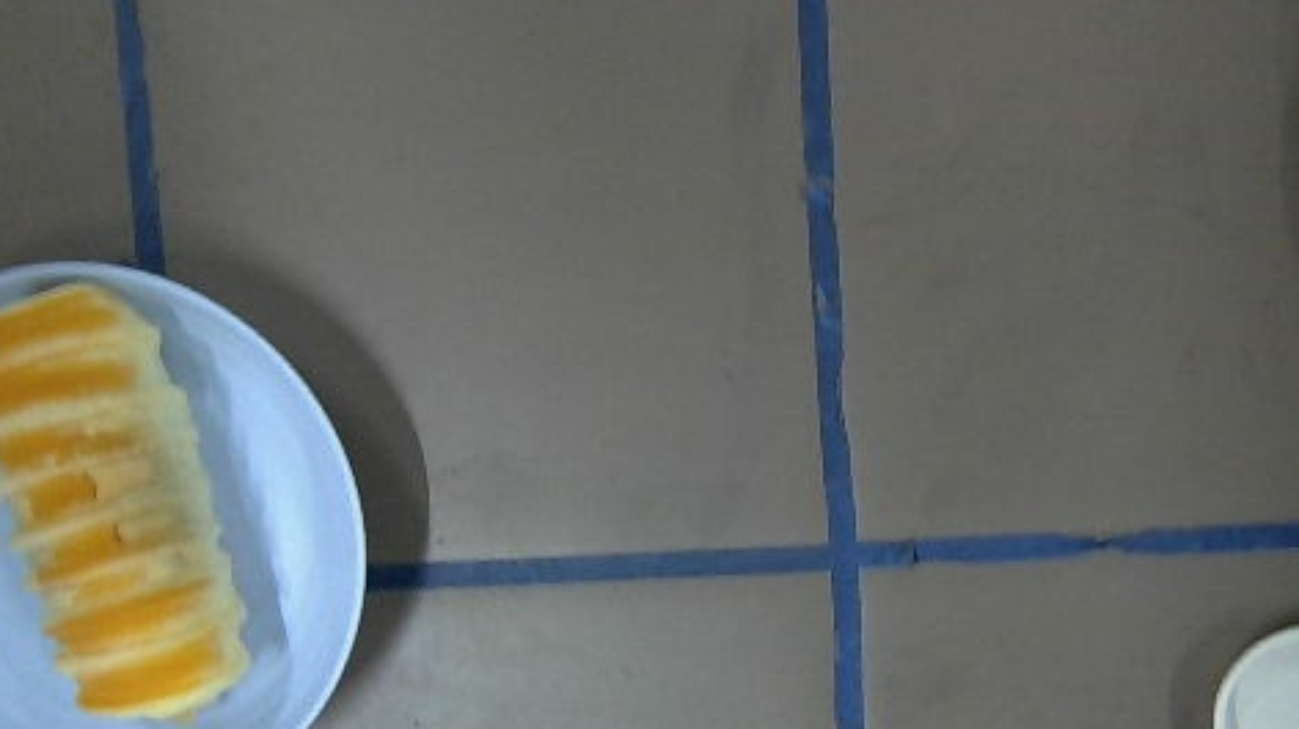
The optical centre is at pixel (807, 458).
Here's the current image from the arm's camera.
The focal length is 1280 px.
[request] Where would the bread be in the camera's coordinate system (x right, y down, z forward)? Give x, y, z in centimeters.
[reply] (-24.2, -0.8, 42.6)
